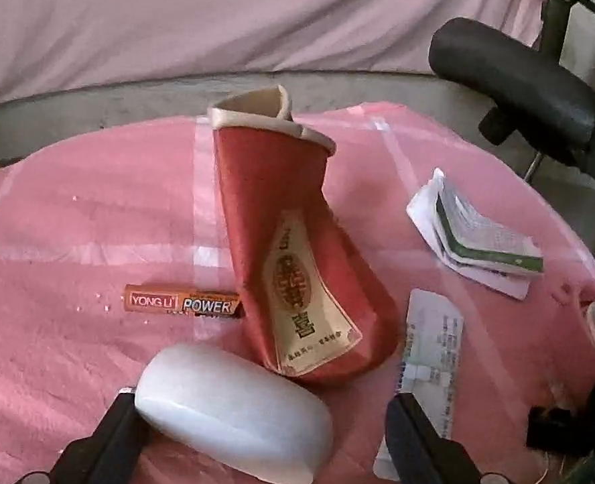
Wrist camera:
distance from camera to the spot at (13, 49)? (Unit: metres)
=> 0.726 metres
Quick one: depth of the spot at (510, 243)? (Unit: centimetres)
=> 18.6 centimetres
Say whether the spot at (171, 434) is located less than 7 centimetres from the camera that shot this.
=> no
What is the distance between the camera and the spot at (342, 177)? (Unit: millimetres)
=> 206 millimetres
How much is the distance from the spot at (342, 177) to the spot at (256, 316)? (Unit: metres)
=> 0.115 metres
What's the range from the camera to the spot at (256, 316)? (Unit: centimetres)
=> 10.9 centimetres
